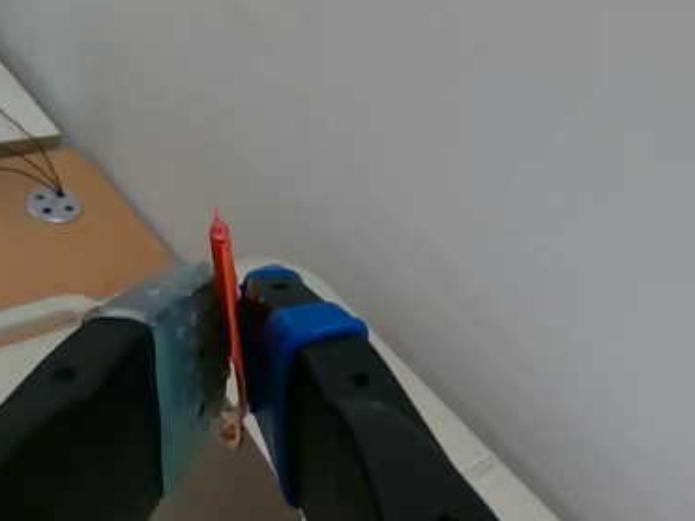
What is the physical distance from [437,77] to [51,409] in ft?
1.967

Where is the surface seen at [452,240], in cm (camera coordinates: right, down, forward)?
(9.4, -1.8, 67.4)

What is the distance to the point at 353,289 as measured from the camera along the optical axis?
30.49 inches

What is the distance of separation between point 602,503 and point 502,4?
421 mm

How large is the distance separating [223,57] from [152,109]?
0.166 meters

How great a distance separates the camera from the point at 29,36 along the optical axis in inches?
43.85

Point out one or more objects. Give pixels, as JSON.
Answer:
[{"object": "orange handle", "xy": [225, 263]}]

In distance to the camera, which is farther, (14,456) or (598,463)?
(598,463)

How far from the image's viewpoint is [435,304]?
27.78 inches

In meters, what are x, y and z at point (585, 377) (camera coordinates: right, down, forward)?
(0.196, 0.097, 0.615)

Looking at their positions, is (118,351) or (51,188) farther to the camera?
(51,188)

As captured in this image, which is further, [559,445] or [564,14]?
[559,445]

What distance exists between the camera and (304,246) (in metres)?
0.809

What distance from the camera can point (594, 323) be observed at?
59.9cm

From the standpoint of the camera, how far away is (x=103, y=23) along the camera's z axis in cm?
96.5

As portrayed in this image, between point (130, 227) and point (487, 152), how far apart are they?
56.2 centimetres

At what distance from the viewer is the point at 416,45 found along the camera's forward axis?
2.126 ft

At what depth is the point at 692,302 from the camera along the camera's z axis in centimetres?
54.3
